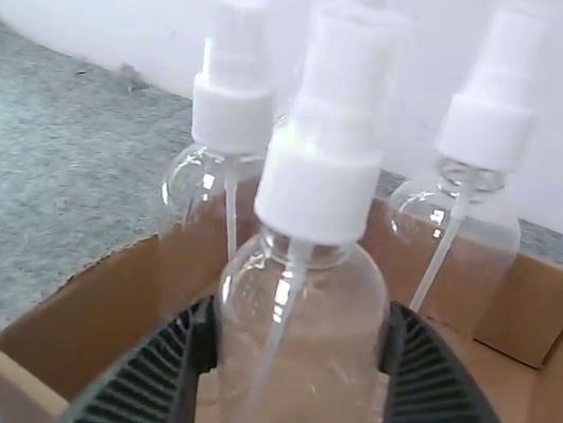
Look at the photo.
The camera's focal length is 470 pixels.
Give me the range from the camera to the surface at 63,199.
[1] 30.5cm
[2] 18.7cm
[1]
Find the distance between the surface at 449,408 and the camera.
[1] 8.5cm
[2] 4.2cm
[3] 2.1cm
[1]
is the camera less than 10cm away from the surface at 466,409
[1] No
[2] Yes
[2]
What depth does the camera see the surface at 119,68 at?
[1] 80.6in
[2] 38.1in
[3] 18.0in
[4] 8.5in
[3]
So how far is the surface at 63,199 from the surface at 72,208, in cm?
1.1cm
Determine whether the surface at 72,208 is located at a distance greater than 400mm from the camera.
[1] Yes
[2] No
[2]
